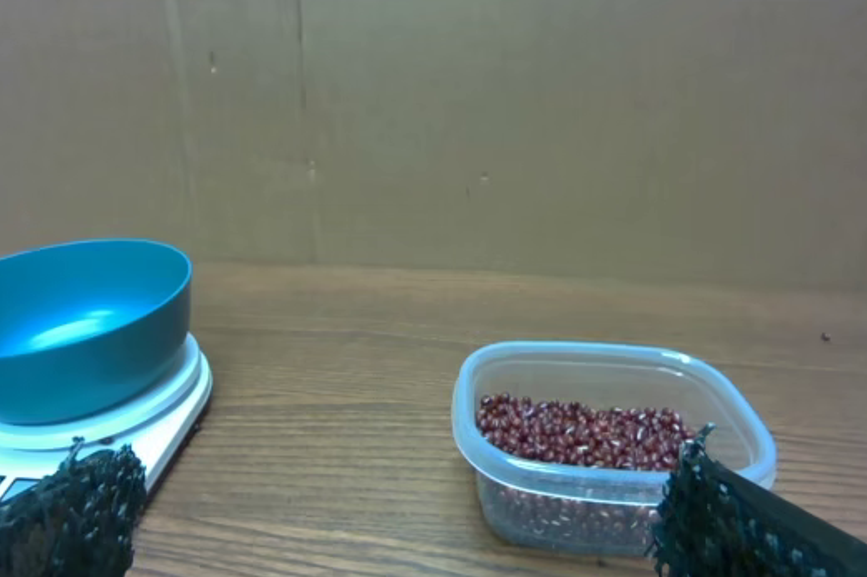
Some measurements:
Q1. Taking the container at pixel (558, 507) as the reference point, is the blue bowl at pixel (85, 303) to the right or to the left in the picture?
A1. left

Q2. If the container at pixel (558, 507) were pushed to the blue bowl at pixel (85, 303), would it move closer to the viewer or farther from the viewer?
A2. farther

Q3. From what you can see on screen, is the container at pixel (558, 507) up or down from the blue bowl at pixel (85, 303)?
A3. down

